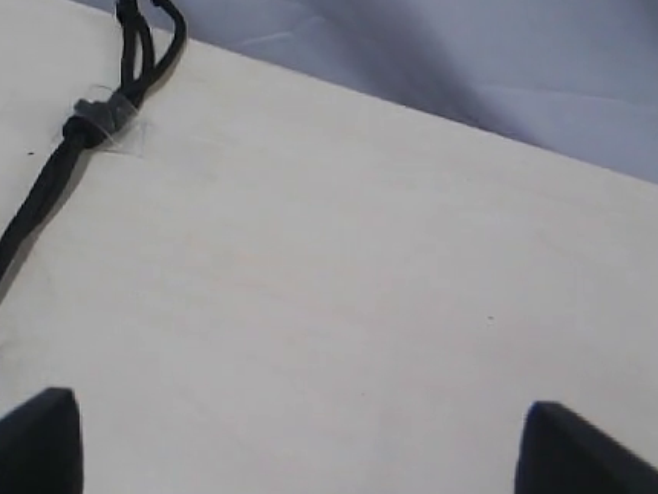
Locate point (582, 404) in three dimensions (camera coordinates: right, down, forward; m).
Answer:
(0.137, 0.086, 0.421)

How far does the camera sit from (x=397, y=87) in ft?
2.65

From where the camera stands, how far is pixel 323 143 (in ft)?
1.67

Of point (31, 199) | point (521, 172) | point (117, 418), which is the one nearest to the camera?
point (117, 418)

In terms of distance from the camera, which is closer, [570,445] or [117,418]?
[570,445]

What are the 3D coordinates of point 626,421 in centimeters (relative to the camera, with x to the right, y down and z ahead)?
(16.0, 9.4, 41.9)

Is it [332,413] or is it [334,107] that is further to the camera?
[334,107]

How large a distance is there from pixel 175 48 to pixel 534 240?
0.917 feet

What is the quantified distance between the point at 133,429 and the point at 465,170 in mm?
277

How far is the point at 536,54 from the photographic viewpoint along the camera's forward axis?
73.7 cm

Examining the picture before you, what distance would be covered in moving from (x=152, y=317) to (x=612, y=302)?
273 millimetres

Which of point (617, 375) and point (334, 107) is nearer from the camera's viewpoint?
point (617, 375)

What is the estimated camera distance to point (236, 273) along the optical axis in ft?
1.43

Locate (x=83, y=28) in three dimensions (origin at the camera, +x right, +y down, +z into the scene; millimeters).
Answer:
(-177, -157, 539)

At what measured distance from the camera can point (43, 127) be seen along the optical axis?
1.563 feet

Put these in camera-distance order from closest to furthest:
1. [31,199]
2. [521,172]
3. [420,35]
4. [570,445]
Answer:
[570,445] < [31,199] < [521,172] < [420,35]

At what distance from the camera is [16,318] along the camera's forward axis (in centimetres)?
39.4

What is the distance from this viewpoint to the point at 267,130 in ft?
1.67

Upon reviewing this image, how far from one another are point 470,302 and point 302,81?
8.06 inches

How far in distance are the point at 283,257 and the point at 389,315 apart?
0.07m

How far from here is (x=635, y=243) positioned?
1.637 feet

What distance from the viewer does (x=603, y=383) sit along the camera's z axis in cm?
43.1

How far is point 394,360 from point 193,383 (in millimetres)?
110
